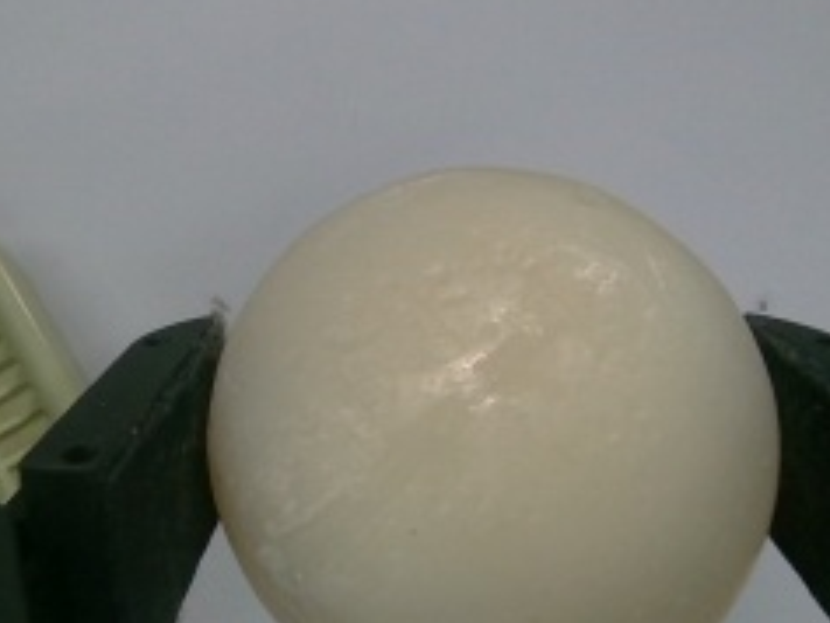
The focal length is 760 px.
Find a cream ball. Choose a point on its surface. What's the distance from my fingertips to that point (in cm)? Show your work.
Where the fingertips would meet: at (467, 372), depth ≈ 11.4 cm
Cream ball: at (492, 439), depth ≈ 7.4 cm
Ahead = object depth − fingertip depth = 7.4 − 11.4 = -4.0 cm
Right of the fingertips ≈ -0.1 cm
Down from the fingertips ≈ 0.4 cm
Total distance = √(ahead² + right² + down²) = √((-4.0)² + (-0.1)² + 0.4²) = 4.0 cm
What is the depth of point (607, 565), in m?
0.071
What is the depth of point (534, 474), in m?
0.073
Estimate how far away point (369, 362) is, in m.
0.079
